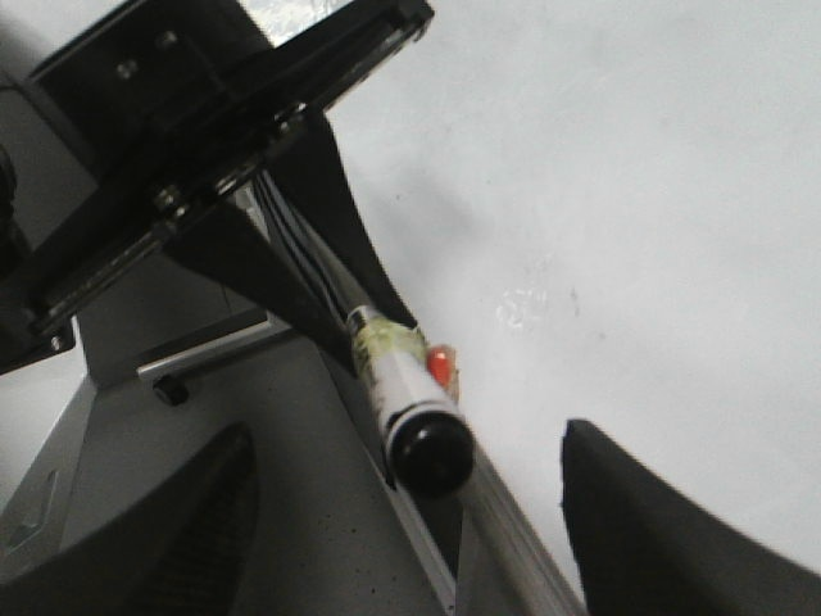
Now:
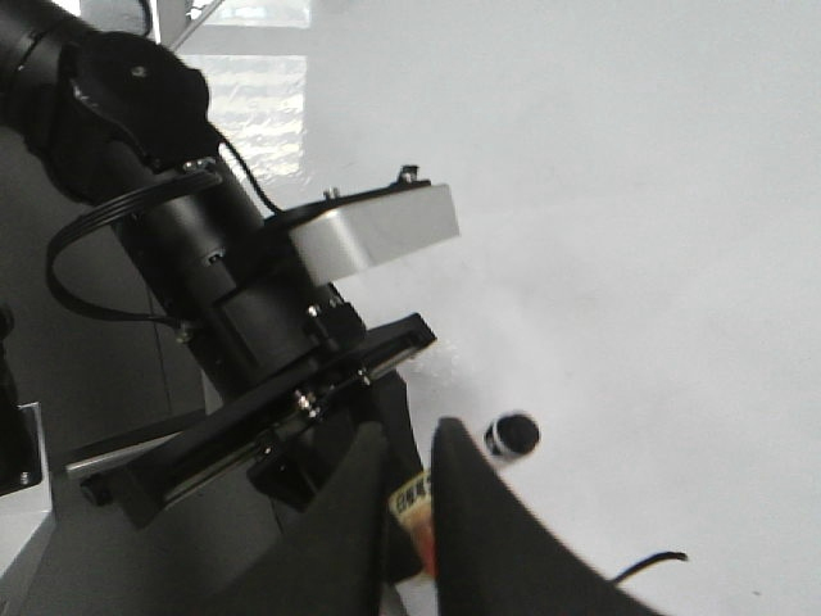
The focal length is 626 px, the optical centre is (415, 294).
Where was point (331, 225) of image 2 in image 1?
moved
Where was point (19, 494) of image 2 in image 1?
[53, 360]
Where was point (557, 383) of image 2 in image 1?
[636, 139]
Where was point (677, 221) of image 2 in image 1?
out of view
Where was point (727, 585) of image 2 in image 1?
out of view
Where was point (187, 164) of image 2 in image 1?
moved
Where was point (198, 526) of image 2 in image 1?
[269, 417]
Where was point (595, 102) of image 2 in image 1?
out of view
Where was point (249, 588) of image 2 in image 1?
on the gripper
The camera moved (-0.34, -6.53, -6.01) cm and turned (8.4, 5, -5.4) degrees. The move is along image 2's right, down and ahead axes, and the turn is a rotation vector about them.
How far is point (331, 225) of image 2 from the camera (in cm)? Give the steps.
Match in image 1: it moved, so can't triangulate
Depth by eye ≈ 19.9 cm
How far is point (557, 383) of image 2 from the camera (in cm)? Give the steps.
Match in image 1: (636, 139)
Lens distortion: small
Without the rotation = (636, 139) rotated by (-8.4, -5, 5.4) degrees = (581, 254)
Shift in y = 254 - 383 = -129 px
Pixels from centre = 254 - 294 = -40 px
Depth = (focal length × move down - pixels from centre × move ahead) / shift = (626 × (-6.53) - (-40) × (-6.01)) / (-129) = (-4087.78 - 240.4) / (-129) = -4328.18 / (-129) = 33.6 cm
